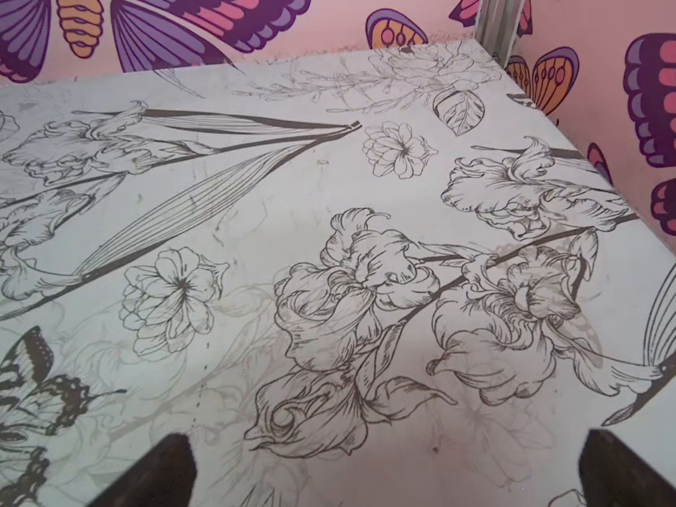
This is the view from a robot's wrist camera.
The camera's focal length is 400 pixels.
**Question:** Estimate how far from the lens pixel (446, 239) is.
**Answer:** 25.3 centimeters, roughly.

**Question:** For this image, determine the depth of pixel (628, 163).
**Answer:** Close to 31.2 centimeters.

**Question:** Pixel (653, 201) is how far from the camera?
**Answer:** The depth is 29.8 centimeters.

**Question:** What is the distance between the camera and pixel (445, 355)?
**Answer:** The camera is 20.6 centimeters from pixel (445, 355).

